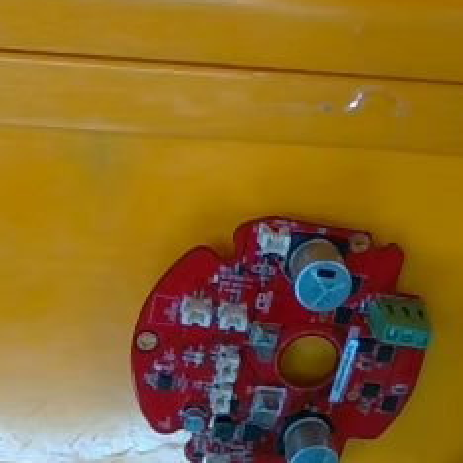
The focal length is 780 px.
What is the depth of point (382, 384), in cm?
25.0
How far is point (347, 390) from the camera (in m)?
0.250
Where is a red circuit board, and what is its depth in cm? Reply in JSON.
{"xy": [173, 372], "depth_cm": 23.6}
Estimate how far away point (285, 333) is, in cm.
23.8
